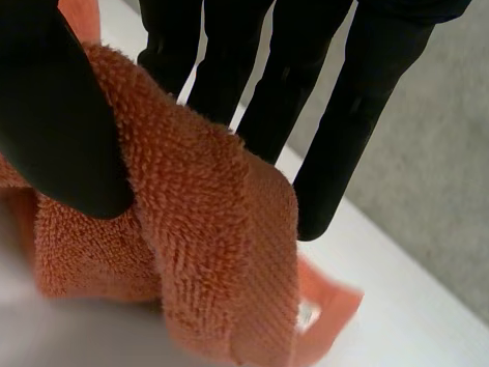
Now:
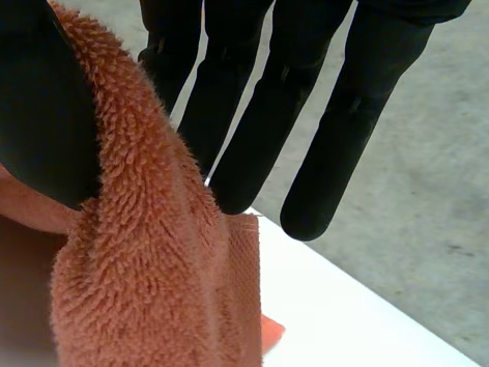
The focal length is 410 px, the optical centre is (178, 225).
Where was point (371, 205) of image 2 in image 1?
[417, 156]
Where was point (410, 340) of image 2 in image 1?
[435, 301]
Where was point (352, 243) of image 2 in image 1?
[388, 195]
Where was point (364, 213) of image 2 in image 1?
[408, 163]
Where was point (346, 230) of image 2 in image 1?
[384, 180]
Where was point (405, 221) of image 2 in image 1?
[452, 177]
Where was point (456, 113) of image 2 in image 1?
out of view
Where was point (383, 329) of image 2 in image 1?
[409, 284]
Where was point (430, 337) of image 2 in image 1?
[455, 303]
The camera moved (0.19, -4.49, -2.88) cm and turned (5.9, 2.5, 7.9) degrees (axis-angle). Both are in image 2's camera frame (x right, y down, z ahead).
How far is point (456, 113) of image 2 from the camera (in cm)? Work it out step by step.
Match in image 1: out of view, so can't triangulate
Depth by eye: about 48.8 cm
